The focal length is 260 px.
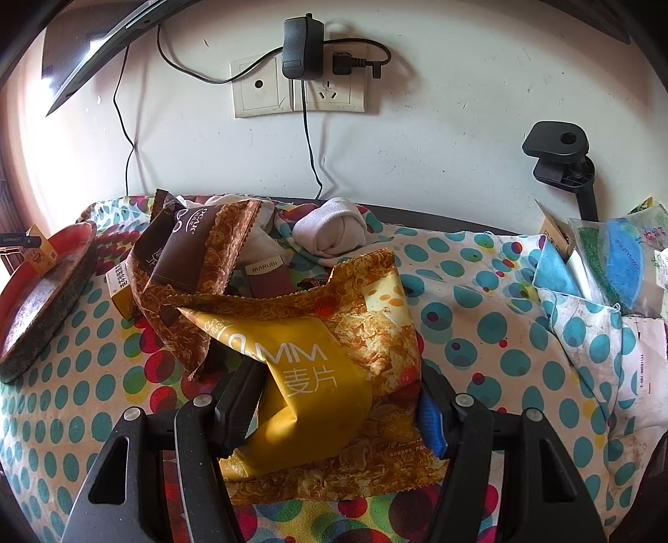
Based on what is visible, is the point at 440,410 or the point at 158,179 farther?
the point at 158,179

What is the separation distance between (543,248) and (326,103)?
282mm

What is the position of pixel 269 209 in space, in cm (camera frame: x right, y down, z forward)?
(-6.5, -7.4, 24.8)

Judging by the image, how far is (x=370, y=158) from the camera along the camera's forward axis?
0.28m

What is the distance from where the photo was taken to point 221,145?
0.30 m

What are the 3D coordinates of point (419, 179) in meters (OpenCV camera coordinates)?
(0.104, -0.126, 0.281)

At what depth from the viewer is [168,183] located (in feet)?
1.20

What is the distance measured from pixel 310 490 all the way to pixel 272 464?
2.6 cm

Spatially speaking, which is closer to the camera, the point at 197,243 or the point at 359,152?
the point at 197,243

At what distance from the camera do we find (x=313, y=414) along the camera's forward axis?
7.0 cm

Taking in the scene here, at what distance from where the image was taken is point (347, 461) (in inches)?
3.26

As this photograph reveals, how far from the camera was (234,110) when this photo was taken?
0.27 meters

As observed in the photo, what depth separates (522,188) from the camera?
0.793ft

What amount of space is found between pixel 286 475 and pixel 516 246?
0.977 ft

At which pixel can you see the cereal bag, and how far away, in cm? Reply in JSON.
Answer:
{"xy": [329, 368], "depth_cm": 8.2}

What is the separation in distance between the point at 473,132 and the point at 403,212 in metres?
0.14

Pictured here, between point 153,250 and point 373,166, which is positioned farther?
point 373,166

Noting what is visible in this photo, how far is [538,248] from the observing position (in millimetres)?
212
